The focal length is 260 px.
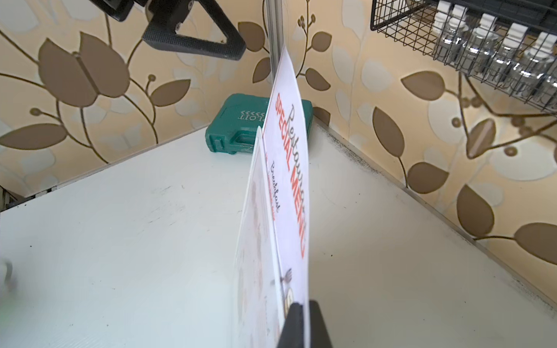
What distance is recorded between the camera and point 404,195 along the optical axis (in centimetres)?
53.0

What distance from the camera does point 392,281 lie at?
0.42 m

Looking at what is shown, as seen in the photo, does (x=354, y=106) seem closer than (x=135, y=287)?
No

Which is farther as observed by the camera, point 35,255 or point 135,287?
point 35,255

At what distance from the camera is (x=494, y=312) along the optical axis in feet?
1.22

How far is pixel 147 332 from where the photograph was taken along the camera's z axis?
0.41m

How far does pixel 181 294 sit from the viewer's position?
1.452 ft

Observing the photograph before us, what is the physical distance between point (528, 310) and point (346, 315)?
28.4 cm

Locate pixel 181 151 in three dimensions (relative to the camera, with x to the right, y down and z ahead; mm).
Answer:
(-242, -54, 679)

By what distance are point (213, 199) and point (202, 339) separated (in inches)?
9.83

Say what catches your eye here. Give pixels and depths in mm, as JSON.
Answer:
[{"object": "rack", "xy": [456, 33], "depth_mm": 218}, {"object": "menu", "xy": [291, 184], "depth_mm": 115}]

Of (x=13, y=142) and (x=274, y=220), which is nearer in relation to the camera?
(x=274, y=220)

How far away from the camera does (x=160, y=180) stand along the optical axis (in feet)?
2.03

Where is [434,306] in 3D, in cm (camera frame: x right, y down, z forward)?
(24.8, 19.4, 38.8)

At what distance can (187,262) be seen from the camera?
0.48 metres

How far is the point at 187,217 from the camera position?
54.4 centimetres

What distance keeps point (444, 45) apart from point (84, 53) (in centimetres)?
68.0

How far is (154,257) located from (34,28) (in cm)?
46.1
